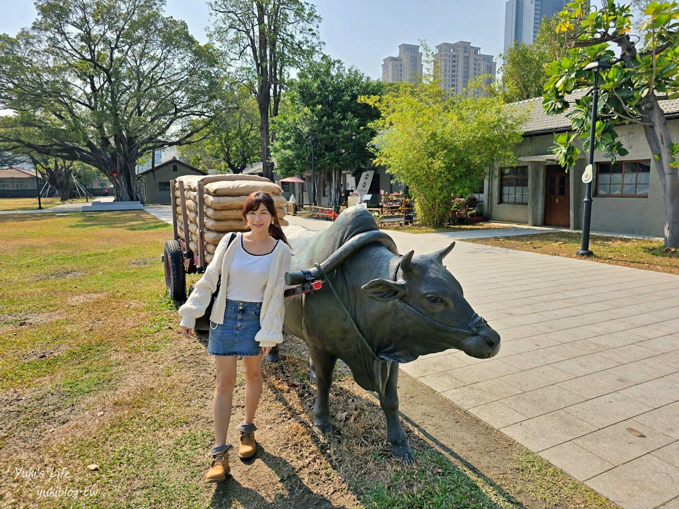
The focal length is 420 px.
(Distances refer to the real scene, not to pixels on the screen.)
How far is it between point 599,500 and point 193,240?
4934mm

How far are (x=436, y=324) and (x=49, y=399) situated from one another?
354 centimetres

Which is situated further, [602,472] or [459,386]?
[459,386]

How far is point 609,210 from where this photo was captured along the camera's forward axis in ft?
49.0

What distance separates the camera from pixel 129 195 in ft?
113

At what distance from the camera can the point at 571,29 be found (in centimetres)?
1095

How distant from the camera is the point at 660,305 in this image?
656 centimetres

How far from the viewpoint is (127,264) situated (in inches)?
395

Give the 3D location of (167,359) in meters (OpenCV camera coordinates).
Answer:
(-1.89, 1.16, 4.66)

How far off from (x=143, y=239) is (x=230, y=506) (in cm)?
1331

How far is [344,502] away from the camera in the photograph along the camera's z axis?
2568 mm

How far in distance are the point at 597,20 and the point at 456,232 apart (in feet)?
24.6

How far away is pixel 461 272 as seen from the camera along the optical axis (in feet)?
29.4

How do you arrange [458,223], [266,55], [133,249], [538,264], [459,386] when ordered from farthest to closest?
[266,55]
[458,223]
[133,249]
[538,264]
[459,386]

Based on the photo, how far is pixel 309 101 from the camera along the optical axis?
25125 millimetres

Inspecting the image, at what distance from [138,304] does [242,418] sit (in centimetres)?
404

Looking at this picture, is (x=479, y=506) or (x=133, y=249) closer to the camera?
(x=479, y=506)

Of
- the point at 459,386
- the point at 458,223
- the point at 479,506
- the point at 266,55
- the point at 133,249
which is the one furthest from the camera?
the point at 266,55

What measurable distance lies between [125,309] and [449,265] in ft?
21.9

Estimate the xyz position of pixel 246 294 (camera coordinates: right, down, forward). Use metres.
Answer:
(-0.60, 0.26, 2.76)

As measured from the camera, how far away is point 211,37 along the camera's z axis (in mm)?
30188

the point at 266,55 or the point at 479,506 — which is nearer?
the point at 479,506

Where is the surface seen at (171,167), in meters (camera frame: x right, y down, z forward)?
(-17.33, -8.97, 43.59)
